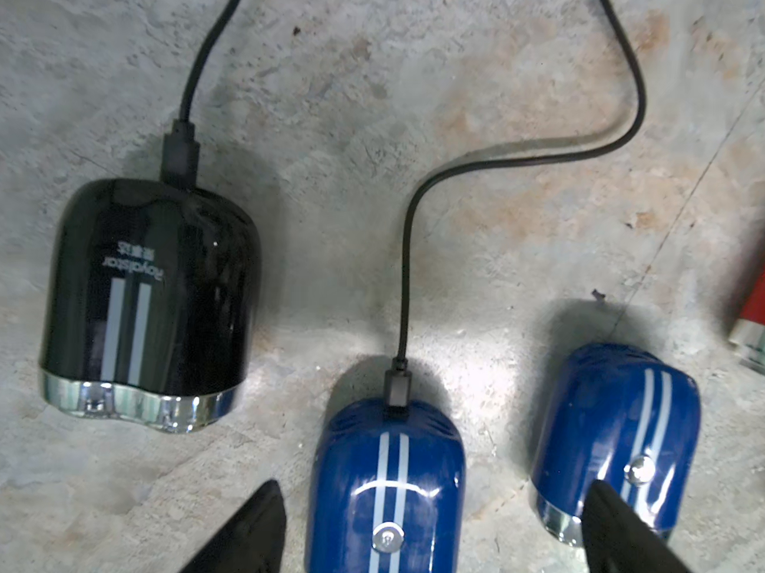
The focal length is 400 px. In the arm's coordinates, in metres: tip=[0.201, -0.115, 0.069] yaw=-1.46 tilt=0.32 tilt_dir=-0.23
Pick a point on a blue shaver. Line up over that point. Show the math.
Blue shaver: at (386, 477)
Where the gripper would land: (415, 378)
Offset right in the image: about -0.012 m
Offset up in the image: about -0.019 m
Image right, in the arm's axes = (cos(yaw), sin(yaw)) = (cos(-1.46), sin(-1.46)) = (0.111, -0.994)
Image up, in the arm's axes = (-sin(yaw), cos(yaw)) = (0.994, 0.111)
Move = offset right * image right + offset up * image up = -0.012 * (0.111, -0.994) + (-0.019) * (0.994, 0.111) = (-0.020, 0.010) m
Target = tip + move = (0.201, -0.115) + (-0.020, 0.010) = (0.181, -0.105) m
Length of the move = sqrt((-0.020)^2 + 0.010^2) = 0.022 m
Lined up before the move (within 0.02 m)? 0.022 >= 0.02, so no
